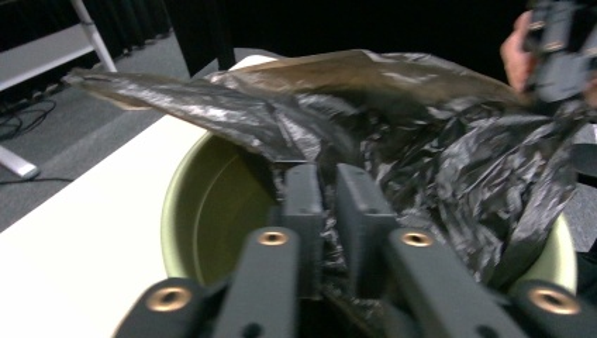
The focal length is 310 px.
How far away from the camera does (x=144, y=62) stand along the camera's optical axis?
7.298ft

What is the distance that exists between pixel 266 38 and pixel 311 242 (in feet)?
5.56

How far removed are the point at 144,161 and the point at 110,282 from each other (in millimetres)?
204

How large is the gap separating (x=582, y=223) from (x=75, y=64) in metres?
2.89

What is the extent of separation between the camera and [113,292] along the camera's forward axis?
0.34m

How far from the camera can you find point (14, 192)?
1.38 meters

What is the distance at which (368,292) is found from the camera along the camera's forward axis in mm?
83

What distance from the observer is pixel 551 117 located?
183mm

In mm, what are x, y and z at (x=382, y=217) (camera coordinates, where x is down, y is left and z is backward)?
(12, -22, -79)

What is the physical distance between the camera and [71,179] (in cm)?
141.1

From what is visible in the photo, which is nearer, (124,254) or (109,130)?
(124,254)

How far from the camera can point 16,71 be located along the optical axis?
1616 mm

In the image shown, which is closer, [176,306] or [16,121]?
[176,306]

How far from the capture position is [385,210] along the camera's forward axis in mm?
81

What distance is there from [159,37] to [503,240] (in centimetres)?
287.3

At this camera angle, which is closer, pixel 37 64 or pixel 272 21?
pixel 272 21

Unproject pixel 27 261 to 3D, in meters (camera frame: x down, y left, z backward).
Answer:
(0.113, 0.333, -0.372)

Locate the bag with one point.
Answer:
[423, 127]
